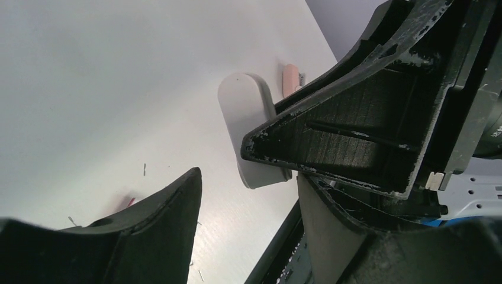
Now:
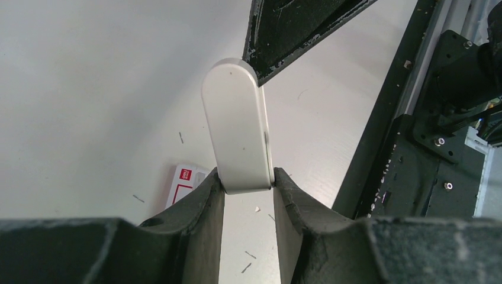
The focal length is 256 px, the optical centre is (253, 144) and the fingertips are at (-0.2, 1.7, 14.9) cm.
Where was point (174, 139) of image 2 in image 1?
[138, 171]
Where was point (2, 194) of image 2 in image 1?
out of view
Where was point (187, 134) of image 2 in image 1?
[151, 168]
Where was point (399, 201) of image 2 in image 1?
[296, 280]
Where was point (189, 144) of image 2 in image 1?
[150, 178]
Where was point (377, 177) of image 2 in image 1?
[285, 257]
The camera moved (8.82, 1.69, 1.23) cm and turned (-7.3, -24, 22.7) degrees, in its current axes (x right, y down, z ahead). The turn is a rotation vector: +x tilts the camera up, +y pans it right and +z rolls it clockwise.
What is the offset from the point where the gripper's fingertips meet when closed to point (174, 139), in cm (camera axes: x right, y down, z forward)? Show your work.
Same point in image 1: (138, 171)
Lens distortion: small
Corrected for the turn = (138, 171) rotated by (7.3, 24, -22.7) degrees = (261, 156)
Disparity in x = 261 - 174 = 87 px
Pixels from centre = 261 - 253 = 8 px
Depth = (focal length * move right - pixels from centre * move ahead) / disparity = (256 * 8.82 - 8 * 1.23) / 87 = (2257.92 - 9.84) / 87 = 2248.08 / 87 = 25.8 cm
Right of the camera = (x - centre x) * depth / focal length = (174 - 253) * 25.8 / 256 = -8.0 cm
Down from the camera = (y - centre y) * depth / focal length = (139 - 144) * 25.8 / 256 = -0.5 cm
From the fingertips = (right, down, depth) - fingertips = (-8.0, -0.5, 25.8) - (-0.2, 1.7, 14.9) = (-7.8, -2.2, 10.9) cm
Between the fingers? no
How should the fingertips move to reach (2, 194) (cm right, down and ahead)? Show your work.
Same point in image 1: out of view, so can't triangulate
Depth ~ 22.3 cm
Right of the camera ~ -22.1 cm
Down from the camera ~ 4.4 cm
From the fingertips = (right, down, depth) - fingertips = (-22.1, 4.4, 22.3) - (-0.2, 1.7, 14.9) = (-21.9, 2.7, 7.4) cm
Between the fingers? no
